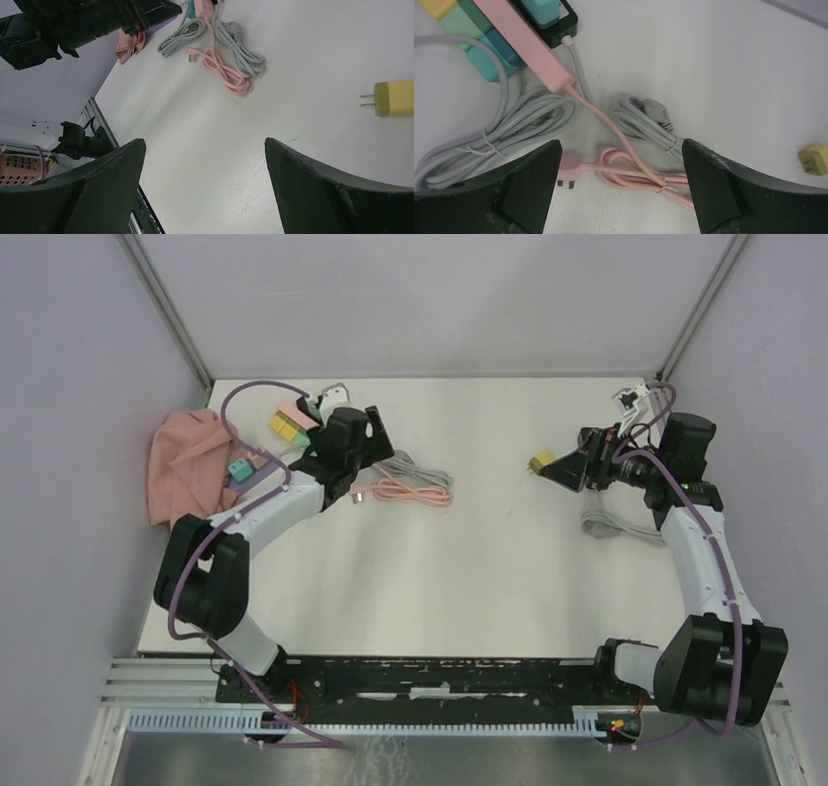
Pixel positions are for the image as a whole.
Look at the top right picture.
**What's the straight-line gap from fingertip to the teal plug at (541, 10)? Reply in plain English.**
Distance from the fingertips to the teal plug at (541, 10): 0.166 m.

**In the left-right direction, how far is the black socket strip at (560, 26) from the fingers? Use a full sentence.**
The left-right offset of the black socket strip at (560, 26) with respect to the end effector is 0.073 m left.

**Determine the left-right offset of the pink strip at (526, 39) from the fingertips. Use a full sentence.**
The TCP must translate sideways to align with the pink strip at (526, 39), by 0.101 m left.

